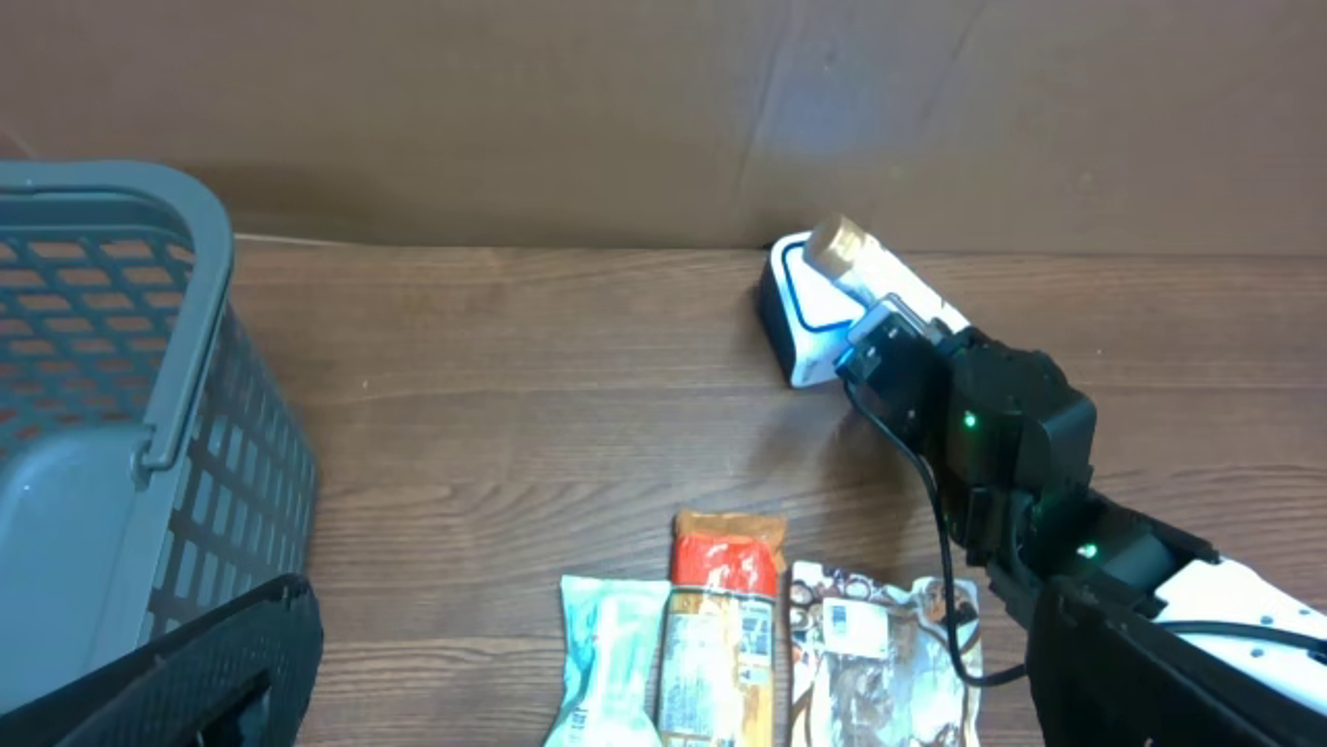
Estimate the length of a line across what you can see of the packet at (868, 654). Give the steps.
Physical size ≈ 12.1 cm
Endpoints: (793, 654), (948, 654)
Size in the image = 948 - 793 = 155 px
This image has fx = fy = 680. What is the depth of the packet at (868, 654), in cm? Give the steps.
Distance from the camera = focal length · physical size / size in the image = 680 · 12.1 / 155 = 53.1 cm
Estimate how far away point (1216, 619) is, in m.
0.316
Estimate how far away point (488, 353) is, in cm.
63.4
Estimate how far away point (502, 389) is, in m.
0.618
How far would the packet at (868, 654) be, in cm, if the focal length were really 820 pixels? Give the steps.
Distance from the camera = focal length · physical size / size in the image = 820 · 12.1 / 155 = 64.0 cm
